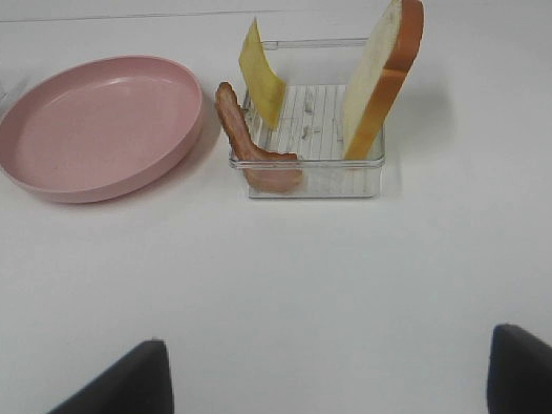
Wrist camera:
gripper to the crust at x=405, y=52 move?? left right up down fwd back Answer: right: 7.3 cm, up: 5.8 cm, forward: 32.9 cm
